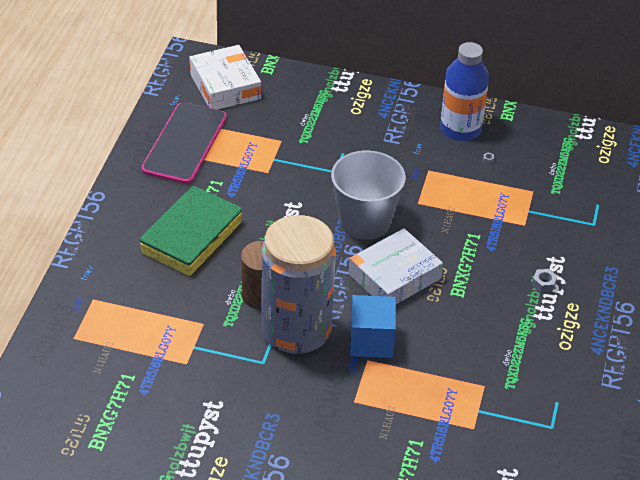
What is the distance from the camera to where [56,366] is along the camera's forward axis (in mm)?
1814

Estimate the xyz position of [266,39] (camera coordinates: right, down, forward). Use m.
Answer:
(-0.083, -0.311, 2.504)

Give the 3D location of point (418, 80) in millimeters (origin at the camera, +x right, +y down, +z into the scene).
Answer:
(152, -246, 2482)

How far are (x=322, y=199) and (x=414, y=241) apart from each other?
150 mm

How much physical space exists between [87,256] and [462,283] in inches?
17.74

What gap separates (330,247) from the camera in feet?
5.735

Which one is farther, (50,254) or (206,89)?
(50,254)

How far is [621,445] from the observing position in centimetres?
176.0

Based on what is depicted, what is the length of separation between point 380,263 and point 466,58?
304 mm

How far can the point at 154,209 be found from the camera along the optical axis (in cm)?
199.6

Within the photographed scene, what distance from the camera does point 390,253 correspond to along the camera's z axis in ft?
6.285

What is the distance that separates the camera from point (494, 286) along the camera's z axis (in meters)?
1.922

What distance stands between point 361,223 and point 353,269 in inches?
2.50

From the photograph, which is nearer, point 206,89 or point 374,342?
point 374,342

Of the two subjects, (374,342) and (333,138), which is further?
(333,138)

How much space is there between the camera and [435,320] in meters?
1.881

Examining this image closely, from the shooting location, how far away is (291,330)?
180.3 cm
